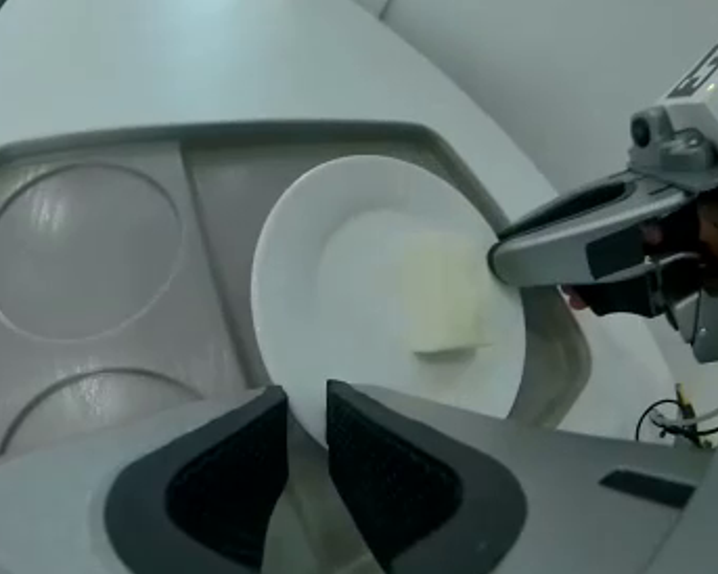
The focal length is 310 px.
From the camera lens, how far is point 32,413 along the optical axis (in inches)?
3.33

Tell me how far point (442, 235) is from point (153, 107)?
23.3 centimetres

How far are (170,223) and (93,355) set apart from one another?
0.263 feet

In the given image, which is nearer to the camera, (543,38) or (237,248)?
(237,248)

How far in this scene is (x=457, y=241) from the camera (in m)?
0.171

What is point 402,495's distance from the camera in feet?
0.262

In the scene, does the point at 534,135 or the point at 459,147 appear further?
the point at 534,135

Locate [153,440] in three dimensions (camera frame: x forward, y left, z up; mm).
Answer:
(66, 48, -40)

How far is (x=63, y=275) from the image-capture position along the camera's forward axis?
0.356ft

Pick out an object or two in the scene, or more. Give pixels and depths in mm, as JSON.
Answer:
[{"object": "food", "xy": [449, 300], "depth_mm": 165}]

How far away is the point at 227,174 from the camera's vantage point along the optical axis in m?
0.179

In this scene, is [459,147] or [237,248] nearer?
[237,248]

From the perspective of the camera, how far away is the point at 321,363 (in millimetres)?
133

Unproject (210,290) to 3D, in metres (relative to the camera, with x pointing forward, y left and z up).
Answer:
(0.149, 0.075, -0.003)

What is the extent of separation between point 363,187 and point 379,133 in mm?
133

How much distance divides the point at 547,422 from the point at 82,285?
0.306 metres

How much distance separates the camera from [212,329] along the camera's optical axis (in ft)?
0.467

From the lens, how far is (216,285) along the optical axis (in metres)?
0.151
